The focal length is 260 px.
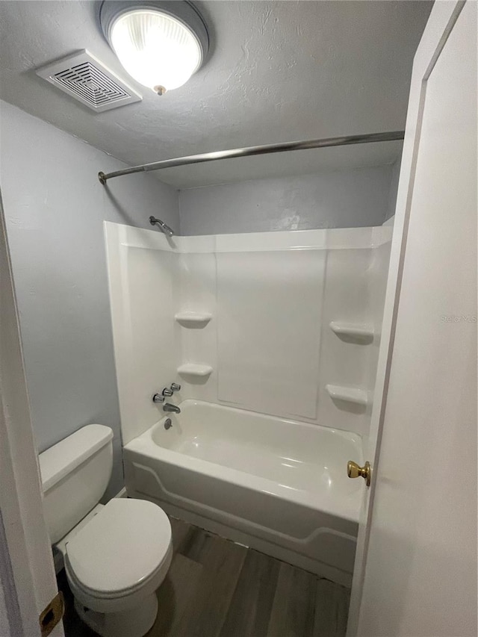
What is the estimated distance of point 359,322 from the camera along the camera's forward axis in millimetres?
1770

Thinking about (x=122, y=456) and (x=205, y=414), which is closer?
(x=122, y=456)

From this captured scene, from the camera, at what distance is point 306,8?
2.23ft

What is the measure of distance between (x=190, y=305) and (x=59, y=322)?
1.06 meters

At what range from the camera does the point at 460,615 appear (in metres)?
0.28

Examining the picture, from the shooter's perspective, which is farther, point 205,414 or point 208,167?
point 205,414

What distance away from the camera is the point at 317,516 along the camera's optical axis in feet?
4.13

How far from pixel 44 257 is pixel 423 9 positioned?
158 centimetres

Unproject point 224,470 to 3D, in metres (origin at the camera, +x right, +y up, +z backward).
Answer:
(-0.08, -0.88, -1.48)

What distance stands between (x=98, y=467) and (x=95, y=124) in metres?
1.69

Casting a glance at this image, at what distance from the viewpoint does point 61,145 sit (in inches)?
48.5

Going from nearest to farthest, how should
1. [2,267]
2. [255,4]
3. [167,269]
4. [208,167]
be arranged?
[2,267], [255,4], [208,167], [167,269]

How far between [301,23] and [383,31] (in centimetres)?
25

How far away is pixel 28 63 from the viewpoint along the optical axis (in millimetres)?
839

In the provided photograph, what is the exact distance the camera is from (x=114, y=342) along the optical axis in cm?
159

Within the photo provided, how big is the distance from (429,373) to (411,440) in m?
0.15

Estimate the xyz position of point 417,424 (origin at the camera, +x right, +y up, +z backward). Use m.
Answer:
(0.31, -0.19, -0.45)

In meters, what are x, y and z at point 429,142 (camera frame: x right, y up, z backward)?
(0.35, 0.33, -0.47)

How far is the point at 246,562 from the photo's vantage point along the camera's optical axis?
55.2 inches

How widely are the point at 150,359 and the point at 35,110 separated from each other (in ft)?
4.70

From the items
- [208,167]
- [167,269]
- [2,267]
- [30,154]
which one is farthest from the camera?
[167,269]

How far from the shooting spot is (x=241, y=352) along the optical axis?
83.0 inches

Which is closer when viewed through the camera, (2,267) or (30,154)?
(2,267)
